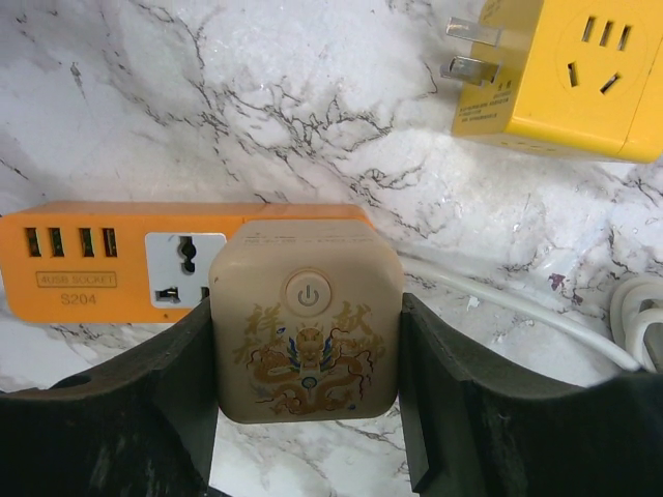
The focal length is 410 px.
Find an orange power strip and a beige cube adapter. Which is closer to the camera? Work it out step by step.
Orange power strip: at (81, 261), depth ≈ 16.8 cm
Beige cube adapter: at (307, 292), depth ≈ 11.2 cm
Comparison: 11.2 < 16.8
Closer: beige cube adapter
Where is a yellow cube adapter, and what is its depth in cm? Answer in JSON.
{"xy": [563, 75], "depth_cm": 13.3}
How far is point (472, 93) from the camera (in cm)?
17.3
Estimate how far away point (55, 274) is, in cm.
16.9
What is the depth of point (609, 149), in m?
0.141
